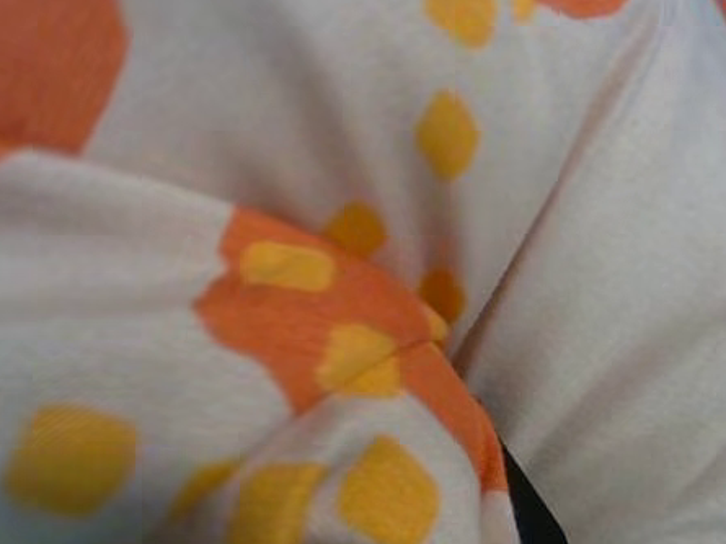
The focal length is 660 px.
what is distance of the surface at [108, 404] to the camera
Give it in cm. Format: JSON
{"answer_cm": 5.9}

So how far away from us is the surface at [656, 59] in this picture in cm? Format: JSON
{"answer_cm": 9.4}

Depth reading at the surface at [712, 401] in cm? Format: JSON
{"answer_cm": 10.1}

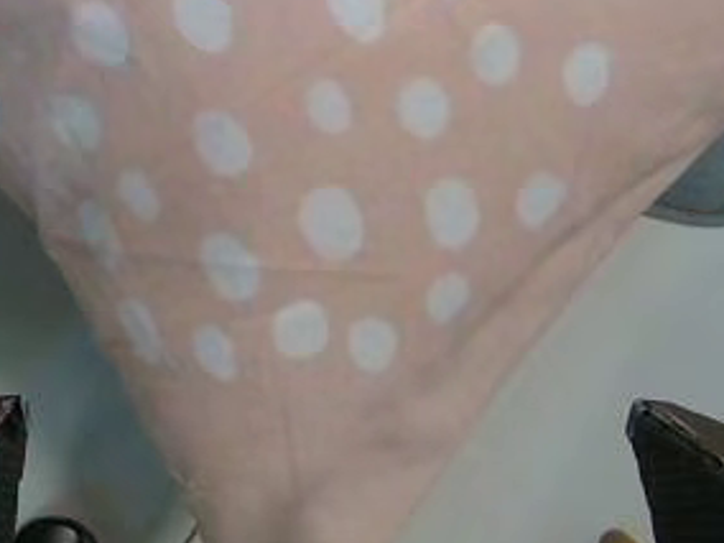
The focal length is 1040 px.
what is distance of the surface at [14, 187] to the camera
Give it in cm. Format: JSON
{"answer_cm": 24.4}

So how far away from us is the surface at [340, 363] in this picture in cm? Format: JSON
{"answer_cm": 23.7}

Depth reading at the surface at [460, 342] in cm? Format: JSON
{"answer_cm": 25.4}

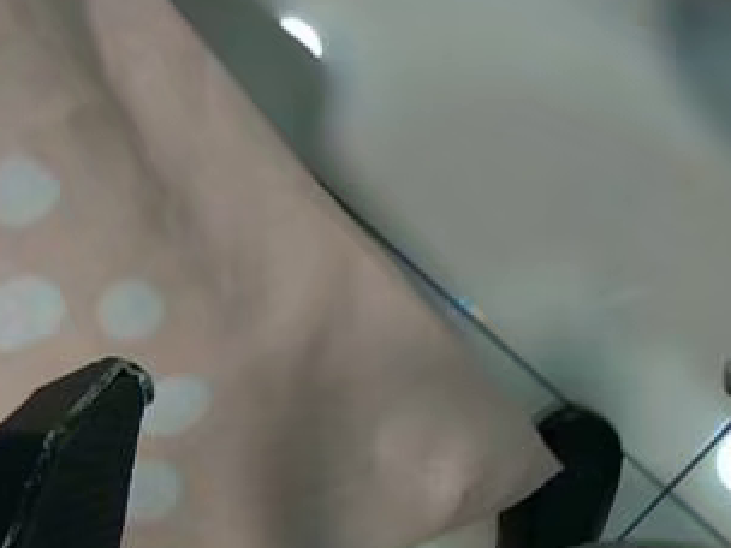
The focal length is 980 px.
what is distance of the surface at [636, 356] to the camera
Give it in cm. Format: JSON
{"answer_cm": 69.5}

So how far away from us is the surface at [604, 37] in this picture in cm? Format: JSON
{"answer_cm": 69.2}

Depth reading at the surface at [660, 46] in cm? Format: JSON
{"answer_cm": 69.0}

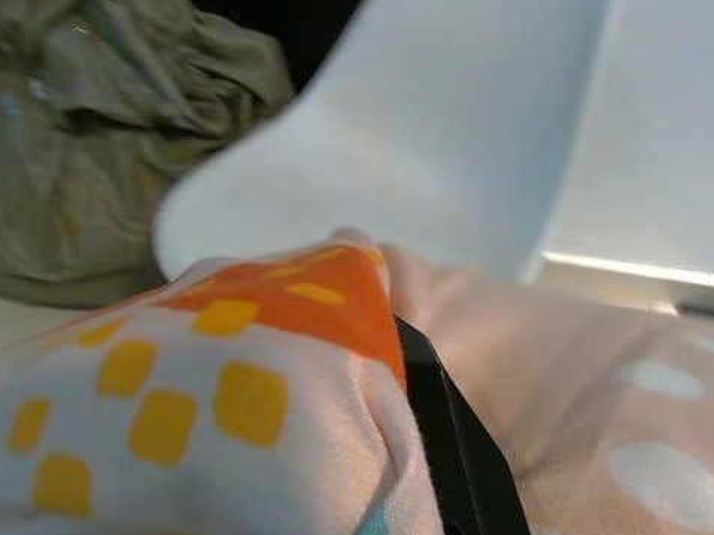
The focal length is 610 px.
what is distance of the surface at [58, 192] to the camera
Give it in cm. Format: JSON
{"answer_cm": 88.9}

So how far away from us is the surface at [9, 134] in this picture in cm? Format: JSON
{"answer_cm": 88.7}

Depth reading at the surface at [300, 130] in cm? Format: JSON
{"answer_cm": 89.1}

